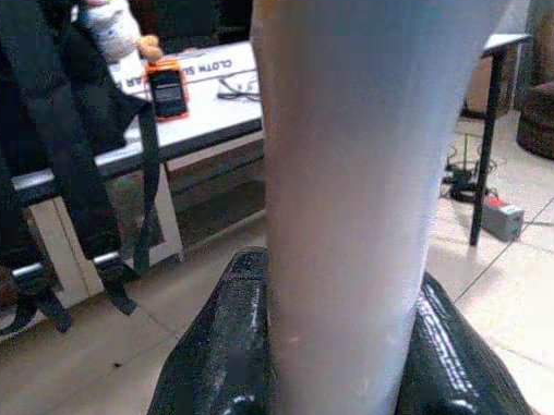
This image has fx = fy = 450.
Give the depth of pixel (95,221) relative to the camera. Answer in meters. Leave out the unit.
0.469
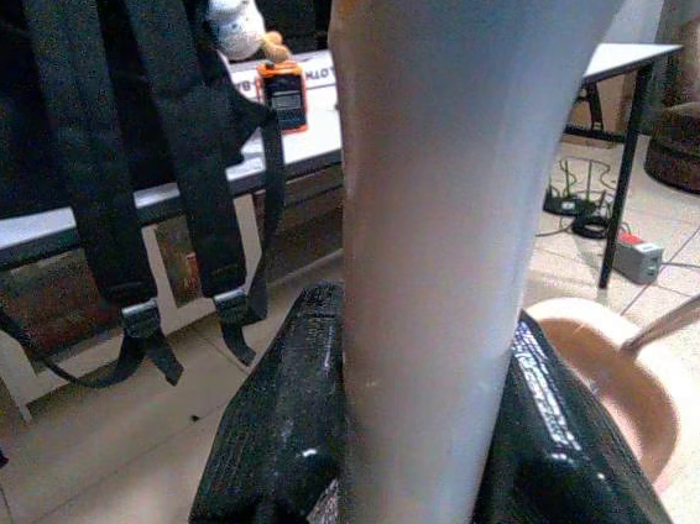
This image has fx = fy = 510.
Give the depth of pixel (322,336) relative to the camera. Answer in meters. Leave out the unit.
0.070
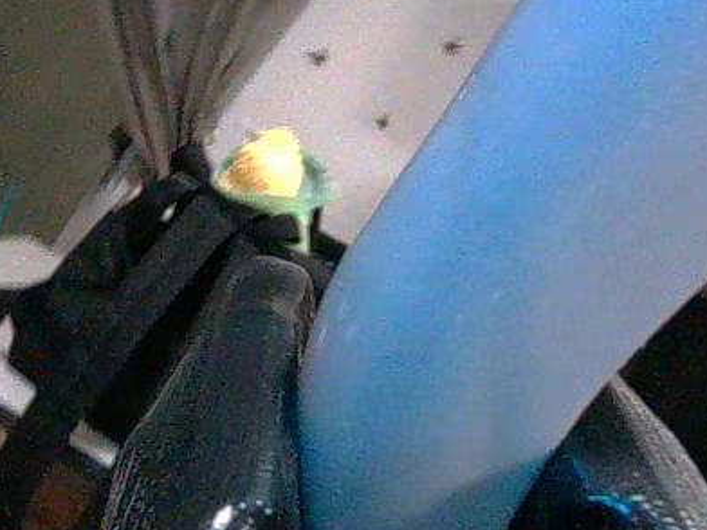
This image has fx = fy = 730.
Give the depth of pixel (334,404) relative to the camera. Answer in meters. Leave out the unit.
0.063
